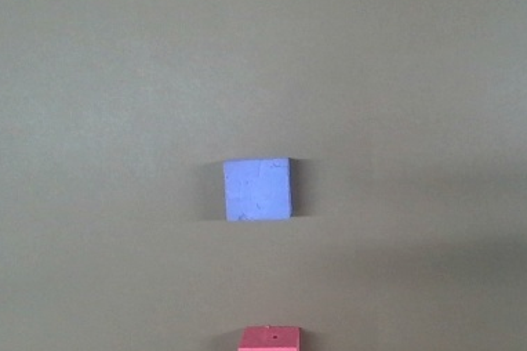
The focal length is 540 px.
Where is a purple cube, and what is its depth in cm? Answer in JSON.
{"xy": [258, 183], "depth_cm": 51.1}
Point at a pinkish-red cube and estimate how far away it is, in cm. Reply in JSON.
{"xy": [266, 348], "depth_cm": 53.6}
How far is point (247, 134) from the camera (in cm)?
56.8
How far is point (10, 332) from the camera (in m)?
0.598
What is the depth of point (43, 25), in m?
0.556
